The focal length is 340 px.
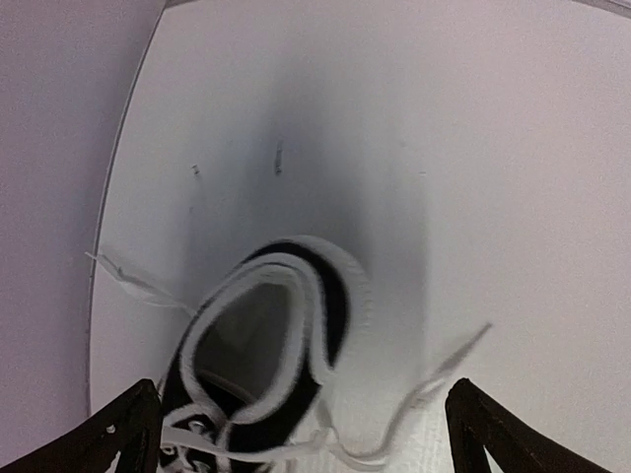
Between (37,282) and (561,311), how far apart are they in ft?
1.260

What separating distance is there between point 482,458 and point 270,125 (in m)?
0.227

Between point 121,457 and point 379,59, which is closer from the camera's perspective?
point 121,457

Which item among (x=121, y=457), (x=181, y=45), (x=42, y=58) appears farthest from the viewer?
(x=181, y=45)

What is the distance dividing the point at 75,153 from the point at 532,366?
0.397m

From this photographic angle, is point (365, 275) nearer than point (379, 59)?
Yes

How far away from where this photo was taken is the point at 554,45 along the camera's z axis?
19.7 cm

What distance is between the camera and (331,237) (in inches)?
8.13

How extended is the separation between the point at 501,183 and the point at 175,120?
250mm

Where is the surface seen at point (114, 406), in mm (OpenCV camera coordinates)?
(-51, 47, 70)

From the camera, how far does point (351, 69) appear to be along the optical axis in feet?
0.746

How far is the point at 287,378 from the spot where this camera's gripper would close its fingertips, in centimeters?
2.8

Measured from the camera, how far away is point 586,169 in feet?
0.580

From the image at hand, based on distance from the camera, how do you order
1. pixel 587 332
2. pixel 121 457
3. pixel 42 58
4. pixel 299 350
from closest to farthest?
1. pixel 121 457
2. pixel 299 350
3. pixel 587 332
4. pixel 42 58

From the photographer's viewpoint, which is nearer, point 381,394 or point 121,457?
point 121,457

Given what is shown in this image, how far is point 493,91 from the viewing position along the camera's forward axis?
202mm

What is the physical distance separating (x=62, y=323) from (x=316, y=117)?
26.9 centimetres

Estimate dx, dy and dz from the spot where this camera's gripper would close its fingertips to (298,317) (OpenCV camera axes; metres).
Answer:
(-0.004, -0.020, 0.026)

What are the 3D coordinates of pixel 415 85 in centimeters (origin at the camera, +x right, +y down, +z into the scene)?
(7.7, -10.3, 21.4)

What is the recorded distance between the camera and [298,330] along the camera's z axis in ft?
0.391

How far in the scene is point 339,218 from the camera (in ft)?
0.683

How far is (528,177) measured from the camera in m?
0.186

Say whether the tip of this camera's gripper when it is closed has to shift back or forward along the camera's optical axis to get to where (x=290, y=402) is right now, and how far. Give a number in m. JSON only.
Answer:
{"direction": "forward", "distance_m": 0.032}

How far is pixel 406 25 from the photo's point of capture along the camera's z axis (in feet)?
0.742

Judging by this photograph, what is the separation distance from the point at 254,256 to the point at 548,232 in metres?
0.181

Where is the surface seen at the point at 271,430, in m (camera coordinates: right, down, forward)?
(-0.015, 0.087, 0.128)

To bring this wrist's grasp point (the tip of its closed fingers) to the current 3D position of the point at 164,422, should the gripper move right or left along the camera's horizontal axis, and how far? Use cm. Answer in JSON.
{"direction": "left", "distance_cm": 7.5}
